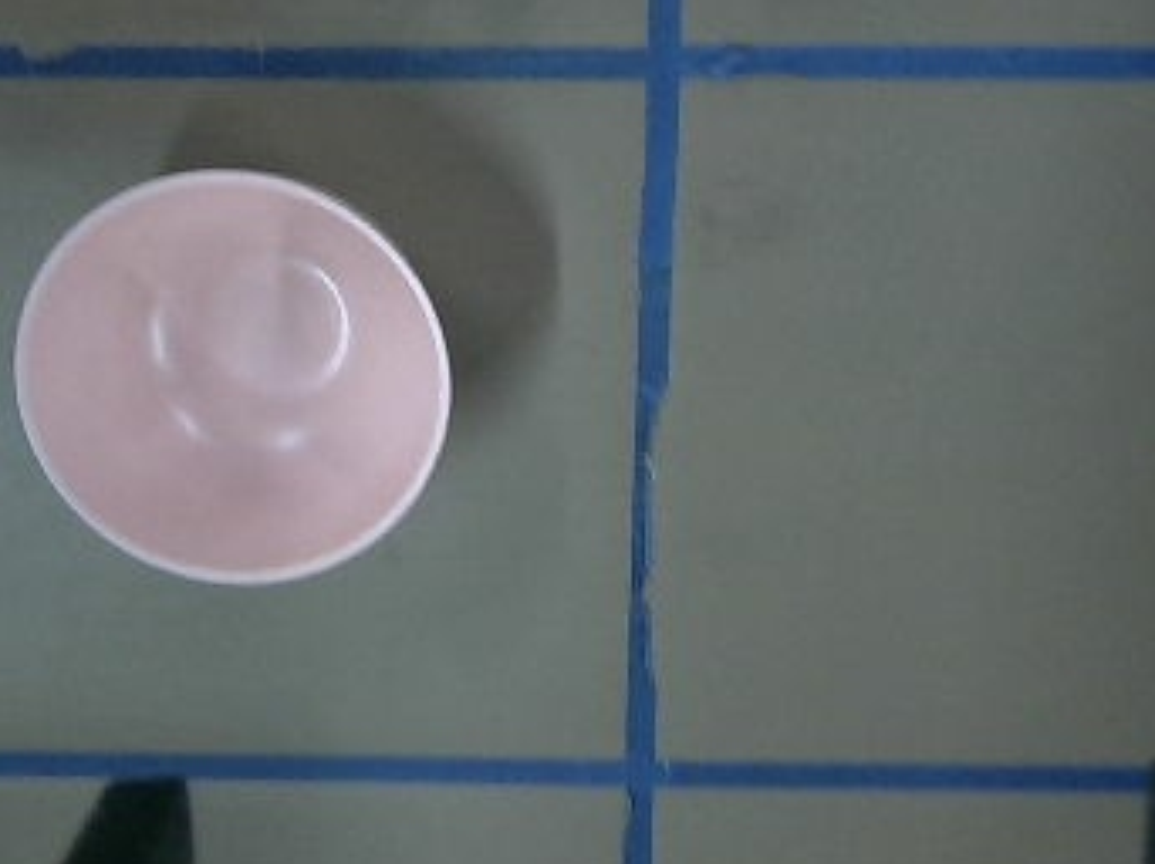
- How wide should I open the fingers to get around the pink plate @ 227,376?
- 4.8 inches
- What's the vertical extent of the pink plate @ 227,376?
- 1.8 inches
